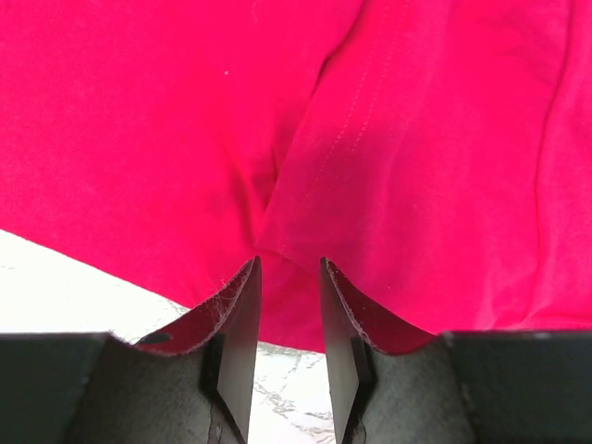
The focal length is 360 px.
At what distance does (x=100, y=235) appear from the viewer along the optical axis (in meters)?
0.17

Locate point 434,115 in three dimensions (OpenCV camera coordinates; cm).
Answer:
(6.7, -5.1, 17.1)

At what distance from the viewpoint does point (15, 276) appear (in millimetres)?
162

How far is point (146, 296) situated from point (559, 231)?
235 millimetres

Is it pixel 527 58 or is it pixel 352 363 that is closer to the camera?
pixel 352 363

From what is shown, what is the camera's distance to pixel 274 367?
214 millimetres

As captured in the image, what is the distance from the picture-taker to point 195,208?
17.1 cm

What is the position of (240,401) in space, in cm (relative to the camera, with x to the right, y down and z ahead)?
(-1.5, 4.9, 9.8)

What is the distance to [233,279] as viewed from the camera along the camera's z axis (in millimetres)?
126

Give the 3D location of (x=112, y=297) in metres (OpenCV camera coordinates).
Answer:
(-0.089, 0.036, 0.175)

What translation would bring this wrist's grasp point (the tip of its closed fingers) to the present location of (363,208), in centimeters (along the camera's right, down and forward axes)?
(3.3, -2.7, 1.3)

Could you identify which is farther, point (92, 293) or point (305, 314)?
point (305, 314)

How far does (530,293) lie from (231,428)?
0.669 feet

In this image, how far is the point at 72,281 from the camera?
168mm

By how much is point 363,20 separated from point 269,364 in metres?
0.18

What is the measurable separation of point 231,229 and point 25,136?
3.67 inches

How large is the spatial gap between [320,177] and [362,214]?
27mm

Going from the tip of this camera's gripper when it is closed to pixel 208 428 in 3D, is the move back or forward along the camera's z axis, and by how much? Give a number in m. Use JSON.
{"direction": "back", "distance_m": 0.080}

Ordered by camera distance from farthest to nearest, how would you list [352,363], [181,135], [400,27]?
[181,135]
[400,27]
[352,363]

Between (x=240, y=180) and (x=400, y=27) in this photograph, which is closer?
(x=400, y=27)

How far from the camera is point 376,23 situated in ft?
0.42

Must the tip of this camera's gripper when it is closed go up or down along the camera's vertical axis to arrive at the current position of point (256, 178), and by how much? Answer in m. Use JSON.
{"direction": "up", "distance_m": 0.042}

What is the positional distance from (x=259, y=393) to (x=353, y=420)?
158 millimetres

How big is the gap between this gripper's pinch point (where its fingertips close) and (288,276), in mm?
43

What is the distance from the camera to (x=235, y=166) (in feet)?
0.55

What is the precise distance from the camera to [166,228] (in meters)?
0.17

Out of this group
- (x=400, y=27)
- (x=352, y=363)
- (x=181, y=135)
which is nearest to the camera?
(x=352, y=363)
